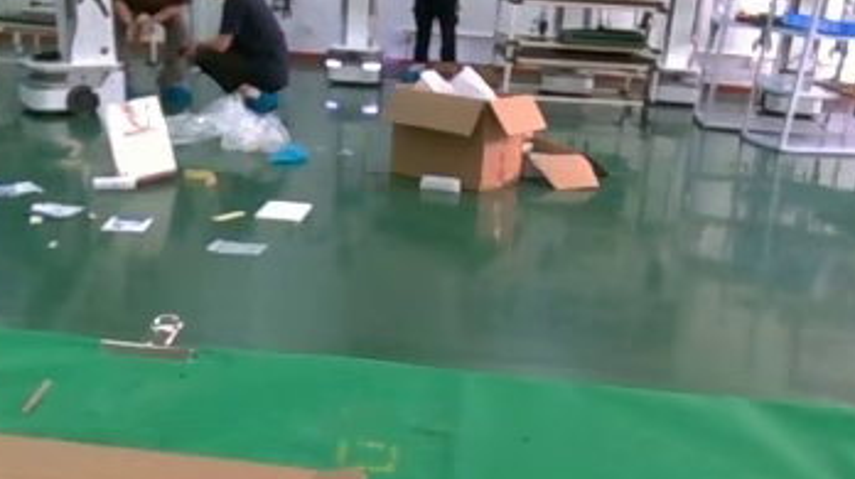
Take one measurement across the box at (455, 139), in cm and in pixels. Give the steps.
Physical size ≈ 56.8 cm
Opposite edges: (393, 134), (523, 145)
Size in the image = √((523 − 393)² + (145 − 134)²) = 130 px
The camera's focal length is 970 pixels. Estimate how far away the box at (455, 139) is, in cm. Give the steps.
Distance from the camera = focal length × physical size / size in the image = 970 × 56.8 / 130 = 423.8 cm
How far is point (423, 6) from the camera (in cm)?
552.3
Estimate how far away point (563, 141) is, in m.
4.819
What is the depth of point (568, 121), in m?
5.235
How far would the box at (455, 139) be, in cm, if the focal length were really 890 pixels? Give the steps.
Distance from the camera = focal length × physical size / size in the image = 890 × 56.8 / 130 = 388.9 cm
